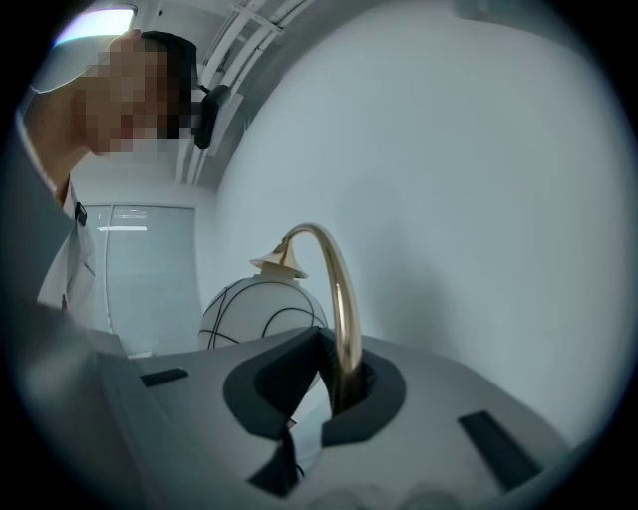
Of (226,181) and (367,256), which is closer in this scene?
(367,256)

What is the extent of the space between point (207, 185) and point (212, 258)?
1.11 m

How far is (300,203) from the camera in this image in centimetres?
62.2

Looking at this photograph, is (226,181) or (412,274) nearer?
(412,274)

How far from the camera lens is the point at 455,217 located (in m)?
0.28

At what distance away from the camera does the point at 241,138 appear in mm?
1244

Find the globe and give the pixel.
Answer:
(262, 320)

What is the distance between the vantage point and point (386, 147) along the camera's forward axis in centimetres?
37.2

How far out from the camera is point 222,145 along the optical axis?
156.5 centimetres

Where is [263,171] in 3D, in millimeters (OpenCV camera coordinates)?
(-350, -507, 853)

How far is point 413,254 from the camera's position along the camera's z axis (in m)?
0.35

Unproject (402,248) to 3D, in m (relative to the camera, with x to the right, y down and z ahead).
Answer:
(0.218, -0.010, 0.367)

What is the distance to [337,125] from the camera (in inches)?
18.86

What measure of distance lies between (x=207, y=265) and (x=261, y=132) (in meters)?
1.53

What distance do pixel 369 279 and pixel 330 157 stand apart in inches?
17.87

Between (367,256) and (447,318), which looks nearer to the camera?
(447,318)

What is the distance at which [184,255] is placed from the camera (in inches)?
57.02

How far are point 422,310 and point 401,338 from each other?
105 millimetres
